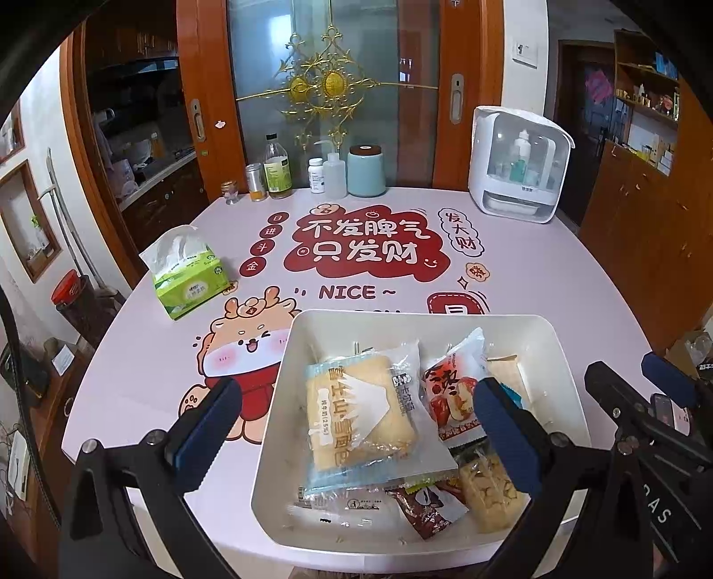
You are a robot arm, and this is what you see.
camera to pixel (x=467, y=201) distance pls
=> 715 millimetres.
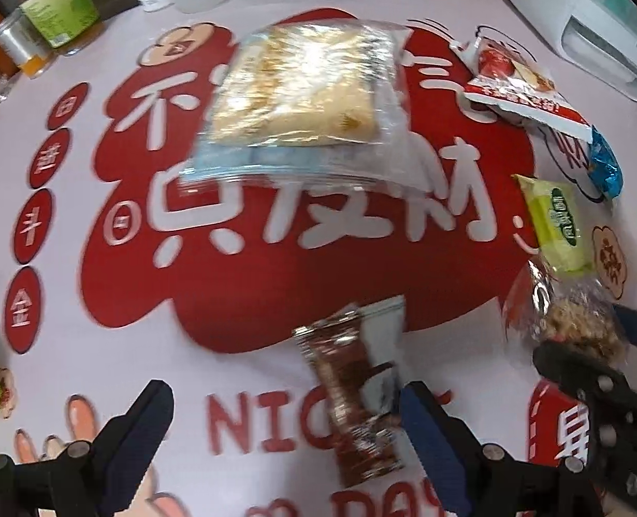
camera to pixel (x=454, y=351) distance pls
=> 148 millimetres.
